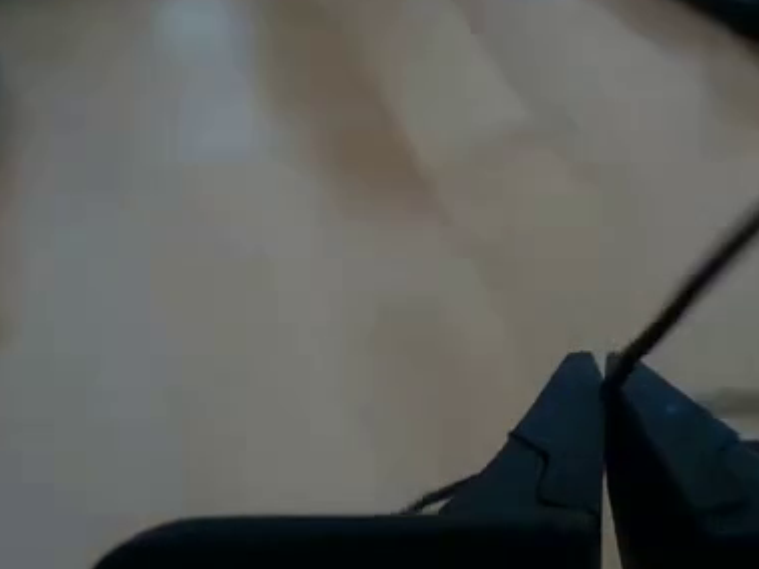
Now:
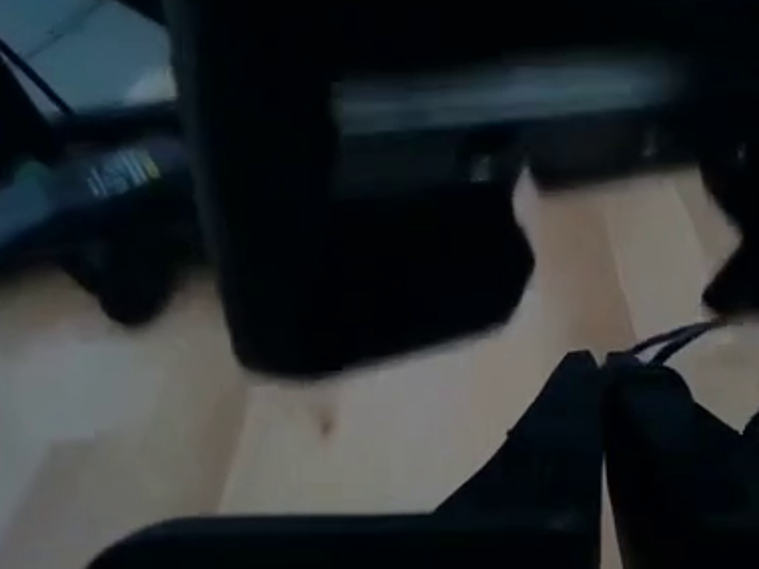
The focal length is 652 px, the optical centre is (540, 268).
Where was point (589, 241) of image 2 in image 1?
[333, 37]
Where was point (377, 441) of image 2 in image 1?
[67, 322]
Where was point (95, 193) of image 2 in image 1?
out of view
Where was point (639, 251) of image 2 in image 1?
[397, 38]
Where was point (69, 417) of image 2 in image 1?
out of view
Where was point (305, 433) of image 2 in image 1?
out of view
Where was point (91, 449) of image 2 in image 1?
out of view
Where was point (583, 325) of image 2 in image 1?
[339, 127]
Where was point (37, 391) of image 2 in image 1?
out of view
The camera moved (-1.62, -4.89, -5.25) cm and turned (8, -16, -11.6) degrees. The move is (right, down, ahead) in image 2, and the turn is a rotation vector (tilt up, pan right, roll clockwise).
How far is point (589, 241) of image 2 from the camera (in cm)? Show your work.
In image 1: (333, 37)
Lens distortion: small
With the camera's turn undone = (333, 37) rotated by (-8, 16, 11.6) degrees = (562, 126)
Parallax in y = 126 - 241 = -115 px
Pixels from centre = 126 - 268 = -142 px
Depth = (focal length * move down - pixels from centre * move ahead) / parallax = (652 * (-4.89) - (-142) * (-5.25)) / (-115) = (-3188.28 - 745.5) / (-115) = -3933.78 / (-115) = 34.2 cm
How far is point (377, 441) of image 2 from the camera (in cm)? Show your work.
In image 1: (67, 322)
Lens distortion: small
With the camera's turn undone = (67, 322) rotated by (-8, 16, 11.6) degrees = (290, 333)
Parallax in y = 333 - 441 = -108 px
Pixels from centre = 333 - 268 = 65 px
Depth = (focal length * move down - pixels from centre * move ahead) / parallax = (652 * (-4.89) - 65 * (-5.25)) / (-108) = (-3188.28 - (-341.25)) / (-108) = -2847.03 / (-108) = 26.4 cm
